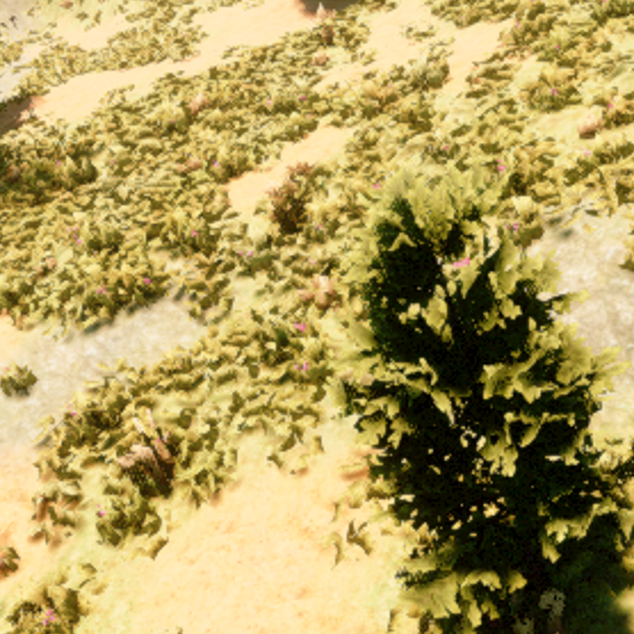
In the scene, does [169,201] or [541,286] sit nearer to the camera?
[541,286]

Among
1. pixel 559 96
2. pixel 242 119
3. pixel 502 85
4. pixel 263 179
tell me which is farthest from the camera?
pixel 242 119

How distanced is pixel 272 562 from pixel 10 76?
18.2 meters

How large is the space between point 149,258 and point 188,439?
132 inches

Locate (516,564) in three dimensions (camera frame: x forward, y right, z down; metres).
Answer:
(5.43, 1.52, 1.86)

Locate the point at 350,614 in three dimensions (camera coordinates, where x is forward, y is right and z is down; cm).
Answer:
(618, 30, 251)

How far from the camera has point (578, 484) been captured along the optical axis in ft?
13.6

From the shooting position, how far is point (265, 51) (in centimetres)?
1593

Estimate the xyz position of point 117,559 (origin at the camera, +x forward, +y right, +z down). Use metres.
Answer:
(7.70, -2.02, 2.49)

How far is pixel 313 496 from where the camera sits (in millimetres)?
7339

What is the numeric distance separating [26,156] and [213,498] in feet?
30.0

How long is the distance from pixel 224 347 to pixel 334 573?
3.42 metres

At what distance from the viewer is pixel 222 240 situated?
10.5 m

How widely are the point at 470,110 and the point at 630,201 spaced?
3565 millimetres

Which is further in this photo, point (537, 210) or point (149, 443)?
point (149, 443)

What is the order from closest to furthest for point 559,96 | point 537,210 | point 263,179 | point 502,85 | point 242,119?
1. point 537,210
2. point 559,96
3. point 502,85
4. point 263,179
5. point 242,119

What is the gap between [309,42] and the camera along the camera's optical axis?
610 inches

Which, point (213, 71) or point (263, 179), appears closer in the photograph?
point (263, 179)

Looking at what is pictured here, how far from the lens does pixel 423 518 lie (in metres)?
5.31

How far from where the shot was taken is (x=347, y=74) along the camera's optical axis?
537 inches

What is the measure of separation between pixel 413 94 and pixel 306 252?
3.46 meters

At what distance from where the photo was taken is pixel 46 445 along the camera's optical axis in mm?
9043

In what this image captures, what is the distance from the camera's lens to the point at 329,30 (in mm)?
15162
